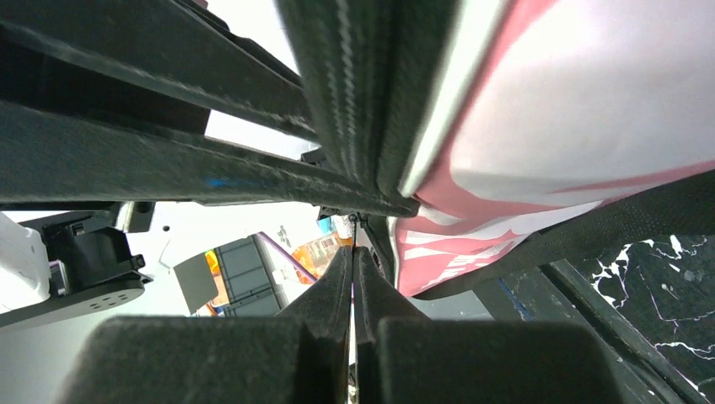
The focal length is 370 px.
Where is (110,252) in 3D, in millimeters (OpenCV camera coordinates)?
(-249, 47, 362)

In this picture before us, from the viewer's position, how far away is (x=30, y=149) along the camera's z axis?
0.063 metres

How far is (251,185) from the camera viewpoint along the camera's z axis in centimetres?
7.9

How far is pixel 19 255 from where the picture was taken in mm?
286

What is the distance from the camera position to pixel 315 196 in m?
0.086

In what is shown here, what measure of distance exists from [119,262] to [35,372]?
2.687m

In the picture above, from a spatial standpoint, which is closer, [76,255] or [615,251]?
[615,251]

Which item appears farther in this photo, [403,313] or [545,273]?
[545,273]

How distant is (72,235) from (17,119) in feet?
1.210

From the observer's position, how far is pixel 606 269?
26.9 centimetres

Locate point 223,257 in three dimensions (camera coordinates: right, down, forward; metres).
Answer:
(-0.957, 0.373, 2.596)

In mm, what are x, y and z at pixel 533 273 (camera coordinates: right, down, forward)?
(168, 66, 349)

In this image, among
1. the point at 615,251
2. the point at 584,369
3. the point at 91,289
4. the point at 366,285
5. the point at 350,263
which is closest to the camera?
the point at 584,369

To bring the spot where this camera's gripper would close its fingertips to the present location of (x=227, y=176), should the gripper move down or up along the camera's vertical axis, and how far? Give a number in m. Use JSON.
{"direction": "up", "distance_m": 0.026}

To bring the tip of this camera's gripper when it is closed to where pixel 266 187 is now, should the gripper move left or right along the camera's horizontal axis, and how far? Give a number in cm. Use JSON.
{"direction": "left", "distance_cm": 1.9}

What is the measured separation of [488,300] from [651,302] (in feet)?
0.633

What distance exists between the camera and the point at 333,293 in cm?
9.3

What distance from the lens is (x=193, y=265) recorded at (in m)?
1.002

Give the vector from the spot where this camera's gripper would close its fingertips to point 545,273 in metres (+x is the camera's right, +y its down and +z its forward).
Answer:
(0.175, 0.043, 0.186)

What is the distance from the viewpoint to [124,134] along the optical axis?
0.069 meters

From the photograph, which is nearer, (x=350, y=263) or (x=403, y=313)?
(x=403, y=313)

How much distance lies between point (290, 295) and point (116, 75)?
2.500 metres

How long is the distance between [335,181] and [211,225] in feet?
1.240

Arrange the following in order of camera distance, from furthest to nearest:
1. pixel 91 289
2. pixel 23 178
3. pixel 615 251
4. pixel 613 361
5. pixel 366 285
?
pixel 91 289 > pixel 613 361 > pixel 615 251 > pixel 366 285 > pixel 23 178

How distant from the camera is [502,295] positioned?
40.0 centimetres

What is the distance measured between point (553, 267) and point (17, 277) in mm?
442

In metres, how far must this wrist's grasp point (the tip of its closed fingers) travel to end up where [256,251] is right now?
2.619
